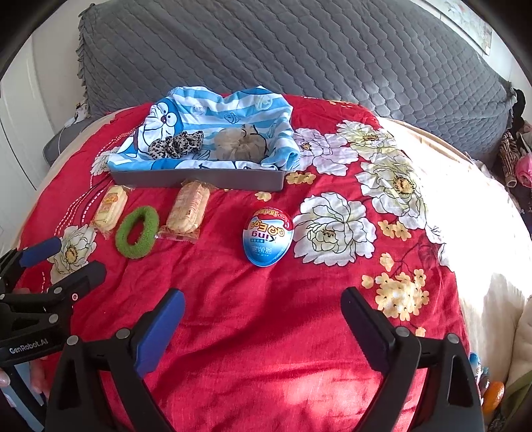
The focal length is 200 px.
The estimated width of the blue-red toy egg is 50 millimetres.
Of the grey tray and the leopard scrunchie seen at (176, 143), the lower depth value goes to the grey tray.
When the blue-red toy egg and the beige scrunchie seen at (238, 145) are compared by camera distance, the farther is the beige scrunchie.
